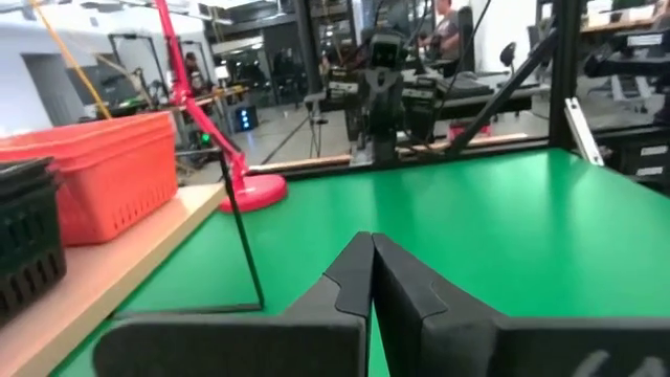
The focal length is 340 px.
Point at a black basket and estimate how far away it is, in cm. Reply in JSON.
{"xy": [31, 247], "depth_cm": 16.5}
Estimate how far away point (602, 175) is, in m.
0.56
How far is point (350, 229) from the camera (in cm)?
53.1
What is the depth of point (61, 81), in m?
4.22
